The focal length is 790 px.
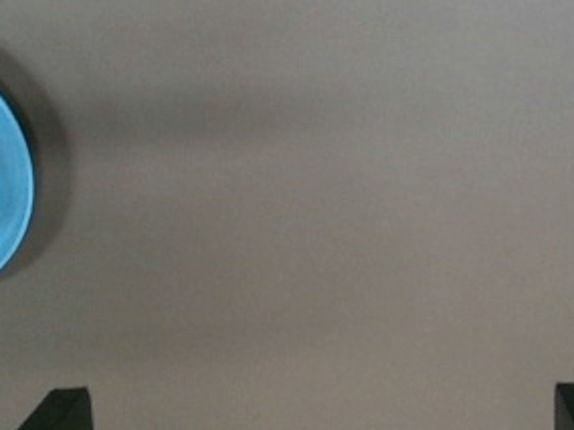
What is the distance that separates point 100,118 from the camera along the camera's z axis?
0.54 meters

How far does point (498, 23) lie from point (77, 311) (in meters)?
0.36

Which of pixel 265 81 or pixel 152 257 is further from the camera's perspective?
pixel 152 257

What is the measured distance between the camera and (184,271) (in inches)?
22.93

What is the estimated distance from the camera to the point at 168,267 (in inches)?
22.93

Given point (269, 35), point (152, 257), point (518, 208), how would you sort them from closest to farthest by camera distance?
1. point (269, 35)
2. point (518, 208)
3. point (152, 257)

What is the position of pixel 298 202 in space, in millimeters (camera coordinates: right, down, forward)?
(9, -9, 553)

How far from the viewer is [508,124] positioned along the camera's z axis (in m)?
0.52

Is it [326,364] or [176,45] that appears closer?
[176,45]

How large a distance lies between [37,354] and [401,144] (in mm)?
314

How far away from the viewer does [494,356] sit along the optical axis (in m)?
0.60

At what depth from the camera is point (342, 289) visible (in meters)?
0.58

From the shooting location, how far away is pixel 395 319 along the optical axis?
1.931 feet

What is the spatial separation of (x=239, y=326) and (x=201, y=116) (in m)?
0.16

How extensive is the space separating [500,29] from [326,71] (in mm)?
117

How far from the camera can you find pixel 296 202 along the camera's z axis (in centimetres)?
55.3

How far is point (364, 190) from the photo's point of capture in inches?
21.47

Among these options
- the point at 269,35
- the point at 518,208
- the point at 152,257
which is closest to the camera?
the point at 269,35

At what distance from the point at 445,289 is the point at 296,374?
0.433ft

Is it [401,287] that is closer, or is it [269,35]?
[269,35]

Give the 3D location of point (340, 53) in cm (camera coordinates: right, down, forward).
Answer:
(3.5, -10.6, 50.4)

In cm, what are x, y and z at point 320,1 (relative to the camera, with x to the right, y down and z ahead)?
(2.1, -13.7, 49.0)

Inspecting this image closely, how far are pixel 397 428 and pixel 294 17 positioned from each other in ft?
1.09
